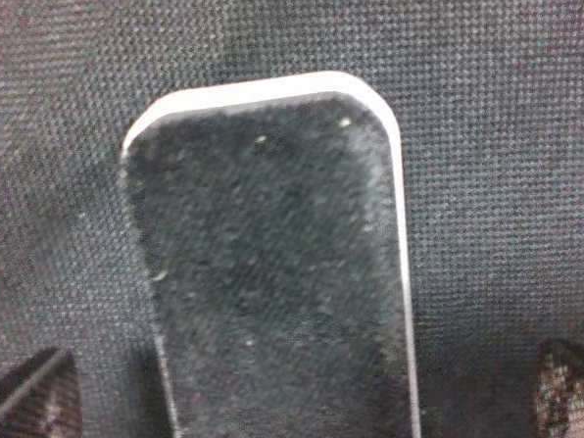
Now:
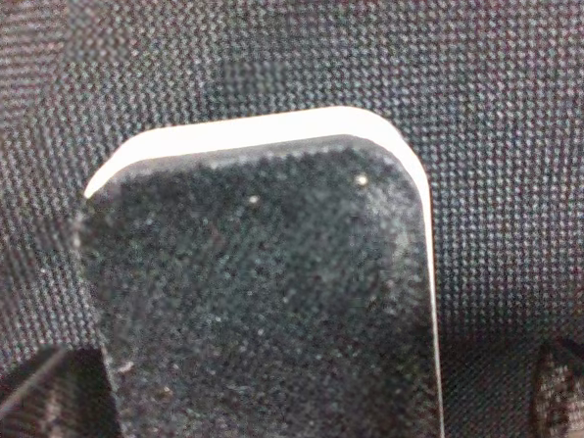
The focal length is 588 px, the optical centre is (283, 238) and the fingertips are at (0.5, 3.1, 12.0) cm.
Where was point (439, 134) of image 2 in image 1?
[409, 97]
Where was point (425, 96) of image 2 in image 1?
[397, 65]
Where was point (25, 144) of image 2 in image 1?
[72, 105]
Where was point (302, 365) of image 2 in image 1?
[298, 274]
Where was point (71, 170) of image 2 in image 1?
[108, 128]
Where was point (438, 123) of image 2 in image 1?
[408, 88]
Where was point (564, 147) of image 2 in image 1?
[511, 107]
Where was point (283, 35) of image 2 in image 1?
[282, 15]
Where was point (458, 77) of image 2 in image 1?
[424, 50]
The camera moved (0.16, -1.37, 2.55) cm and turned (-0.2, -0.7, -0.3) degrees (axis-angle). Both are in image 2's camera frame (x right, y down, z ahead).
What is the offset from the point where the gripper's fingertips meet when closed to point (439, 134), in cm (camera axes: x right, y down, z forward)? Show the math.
Match in image 1: (409, 97)
Lens distortion: small
Without the rotation = (409, 97) rotated by (0.2, 0.7, 0.3) degrees = (417, 95)
Shift in y = 95 - 134 = -39 px
Pixels from centre = 95 - 238 = -143 px
Depth = (focal length * move down - pixels from centre * move ahead) / shift = (588 * (-1.37) - (-143) * 2.55) / (-39) = (-805.56 - (-364.65)) / (-39) = -440.91 / (-39) = 11.3 cm
Right of the camera = (x - centre x) * depth / focal length = (439 - 283) * 11.3 / 588 = 3.0 cm
Down from the camera = (y - centre y) * depth / focal length = (134 - 238) * 11.3 / 588 = -2.0 cm
From the fingertips = (right, down, depth) - fingertips = (3.0, -2.0, 11.3) - (0.5, 3.1, 12.0) = (2.5, -5.1, -0.7) cm
Between the fingers? no
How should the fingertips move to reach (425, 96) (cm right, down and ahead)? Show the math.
Match in image 1: (397, 65)
Lens distortion: small
Without the rotation = (397, 65) rotated by (0.2, 0.7, 0.3) degrees = (406, 63)
Shift in y = 63 - 96 = -33 px
Pixels from centre = 63 - 238 = -175 px
Depth = (focal length * move down - pixels from centre * move ahead) / shift = (588 * (-1.37) - (-175) * 2.55) / (-33) = (-805.56 - (-446.25)) / (-33) = -359.31 / (-33) = 10.9 cm
Right of the camera = (x - centre x) * depth / focal length = (425 - 283) * 10.9 / 588 = 2.6 cm
Down from the camera = (y - centre y) * depth / focal length = (96 - 238) * 10.9 / 588 = -2.6 cm
From the fingertips = (right, down, depth) - fingertips = (2.6, -2.6, 10.9) - (0.5, 3.1, 12.0) = (2.1, -5.7, -1.1) cm
Between the fingers? no
